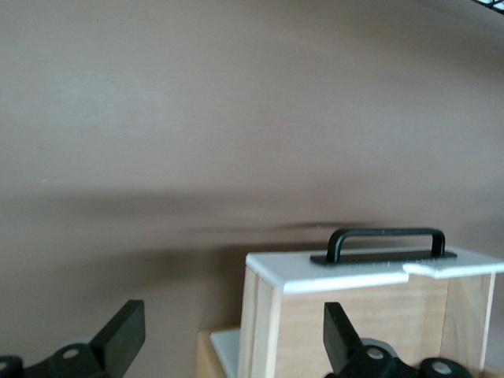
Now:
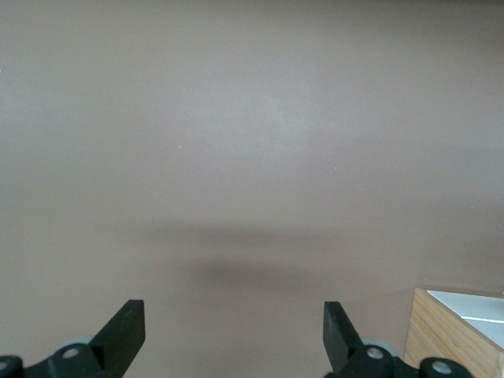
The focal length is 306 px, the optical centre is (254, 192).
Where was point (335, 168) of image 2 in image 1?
[43, 189]
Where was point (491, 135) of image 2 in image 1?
[271, 131]
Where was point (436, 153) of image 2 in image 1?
[205, 156]
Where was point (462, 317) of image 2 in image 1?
out of view
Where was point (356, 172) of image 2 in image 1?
[83, 192]
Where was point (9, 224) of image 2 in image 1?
out of view
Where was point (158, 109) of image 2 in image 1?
out of view
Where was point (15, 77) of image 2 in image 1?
out of view
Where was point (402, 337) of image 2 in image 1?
out of view
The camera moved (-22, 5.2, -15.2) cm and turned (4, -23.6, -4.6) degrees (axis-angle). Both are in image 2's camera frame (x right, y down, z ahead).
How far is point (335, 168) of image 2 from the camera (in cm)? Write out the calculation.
In image 1: (43, 189)
Lens distortion: small
With the camera's turn undone = (43, 189) rotated by (-4, 23.6, 4.6) degrees = (194, 200)
Parallax in x = 194 − 335 = -141 px
Pixels from centre = 194 − 254 = -60 px
Depth = (focal length × move right − pixels from centre × move ahead) / parallax = (306 × (-22) − (-60) × (-15.2)) / (-141) = (-6732 − 912) / (-141) = -7644 / (-141) = 54.2 cm
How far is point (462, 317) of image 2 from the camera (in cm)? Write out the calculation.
In image 1: out of view, so can't triangulate
Depth by eye ≈ 45.3 cm
